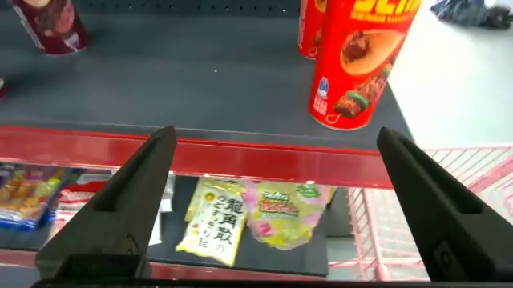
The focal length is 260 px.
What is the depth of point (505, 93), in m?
1.695
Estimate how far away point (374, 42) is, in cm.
19.8
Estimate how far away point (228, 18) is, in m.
0.447
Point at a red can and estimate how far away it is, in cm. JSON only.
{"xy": [367, 24], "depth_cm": 18.8}
